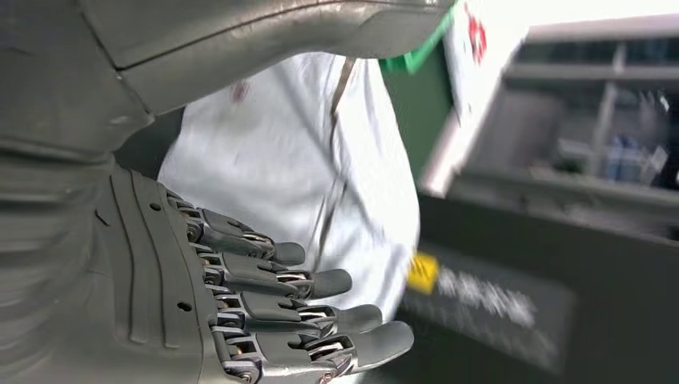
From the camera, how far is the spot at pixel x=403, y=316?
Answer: 9.2 inches, roughly.
